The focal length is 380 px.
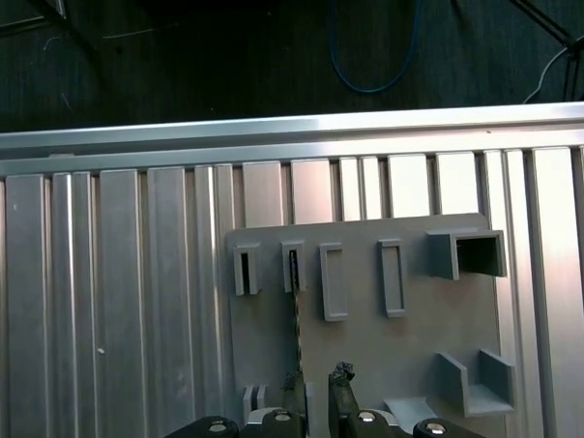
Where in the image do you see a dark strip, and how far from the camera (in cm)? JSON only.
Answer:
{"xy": [298, 323], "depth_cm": 29.5}

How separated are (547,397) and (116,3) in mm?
1362

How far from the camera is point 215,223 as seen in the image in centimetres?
31.1

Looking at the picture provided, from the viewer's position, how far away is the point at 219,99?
3.676ft

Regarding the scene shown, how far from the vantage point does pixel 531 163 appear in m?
0.317

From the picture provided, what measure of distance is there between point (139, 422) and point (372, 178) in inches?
10.76

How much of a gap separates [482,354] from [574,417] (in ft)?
0.316

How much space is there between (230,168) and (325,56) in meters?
0.950

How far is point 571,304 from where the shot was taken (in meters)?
0.310

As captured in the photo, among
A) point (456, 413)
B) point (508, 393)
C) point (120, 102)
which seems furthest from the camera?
point (120, 102)

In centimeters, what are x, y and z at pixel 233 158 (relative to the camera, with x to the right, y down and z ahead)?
(-4.8, -5.0, 31.4)

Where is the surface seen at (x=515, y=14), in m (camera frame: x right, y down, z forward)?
(0.678, -0.618, 1.162)

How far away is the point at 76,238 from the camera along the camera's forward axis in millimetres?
310

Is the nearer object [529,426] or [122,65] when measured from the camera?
[529,426]

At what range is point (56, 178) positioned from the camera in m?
0.311

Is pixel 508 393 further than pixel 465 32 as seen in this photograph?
No

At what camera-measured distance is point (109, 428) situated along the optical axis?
0.303 metres

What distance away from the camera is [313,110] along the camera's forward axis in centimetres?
112.4
